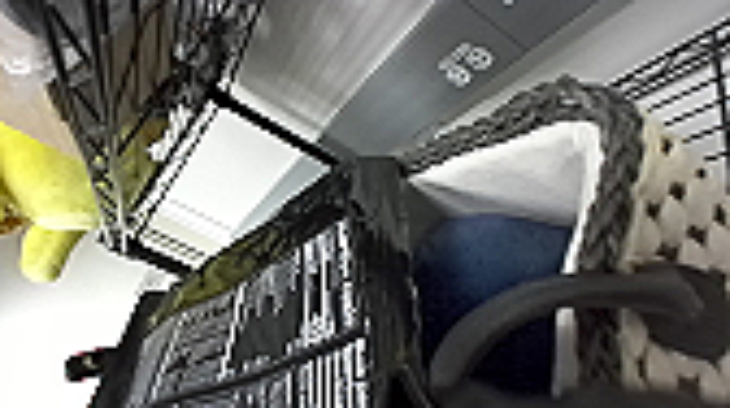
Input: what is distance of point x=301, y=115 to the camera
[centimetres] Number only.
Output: 77.5
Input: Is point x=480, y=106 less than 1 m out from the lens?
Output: Yep
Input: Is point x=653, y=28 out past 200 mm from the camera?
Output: Yep
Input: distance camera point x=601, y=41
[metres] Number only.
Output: 0.482
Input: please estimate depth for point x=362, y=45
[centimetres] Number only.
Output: 58.5
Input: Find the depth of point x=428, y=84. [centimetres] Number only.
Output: 56.0
